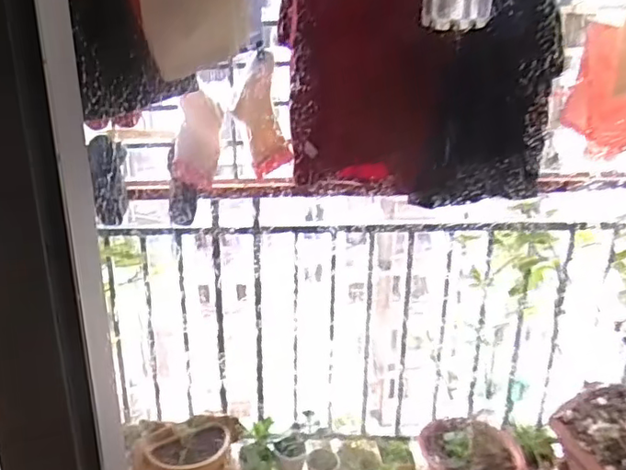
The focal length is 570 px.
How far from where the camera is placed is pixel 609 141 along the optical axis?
5.902 feet

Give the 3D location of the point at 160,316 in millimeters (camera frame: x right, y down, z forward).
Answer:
(-567, 302, 2058)

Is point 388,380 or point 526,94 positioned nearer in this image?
point 526,94

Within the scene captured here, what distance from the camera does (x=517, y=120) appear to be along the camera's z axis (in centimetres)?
178.5

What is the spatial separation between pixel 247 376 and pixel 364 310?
0.480 metres

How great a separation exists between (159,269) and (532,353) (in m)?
1.335

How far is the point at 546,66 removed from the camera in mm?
1675

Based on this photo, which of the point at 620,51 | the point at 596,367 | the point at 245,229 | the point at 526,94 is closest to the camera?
the point at 620,51

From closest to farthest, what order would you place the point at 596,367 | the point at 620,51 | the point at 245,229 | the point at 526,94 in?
the point at 620,51 → the point at 526,94 → the point at 245,229 → the point at 596,367

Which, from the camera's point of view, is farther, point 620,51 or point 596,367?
point 596,367

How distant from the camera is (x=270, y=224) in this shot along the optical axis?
1.922 meters

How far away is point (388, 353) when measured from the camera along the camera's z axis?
2072mm

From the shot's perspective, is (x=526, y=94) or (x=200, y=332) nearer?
(x=526, y=94)

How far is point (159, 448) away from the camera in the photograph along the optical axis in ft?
6.411

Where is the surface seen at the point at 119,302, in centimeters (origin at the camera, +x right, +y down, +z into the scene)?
(-72.1, 24.9, 204.2)

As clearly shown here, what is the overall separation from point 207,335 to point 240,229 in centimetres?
41.3

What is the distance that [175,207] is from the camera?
1.750 m

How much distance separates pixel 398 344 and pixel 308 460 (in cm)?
52.8

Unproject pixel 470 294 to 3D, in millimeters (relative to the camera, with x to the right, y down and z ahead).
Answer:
(506, 198, 1996)

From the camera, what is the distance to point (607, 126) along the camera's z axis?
68.58 inches

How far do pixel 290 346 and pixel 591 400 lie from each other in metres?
0.992

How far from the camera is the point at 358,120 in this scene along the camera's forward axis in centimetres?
170.3

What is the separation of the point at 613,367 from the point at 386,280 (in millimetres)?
827
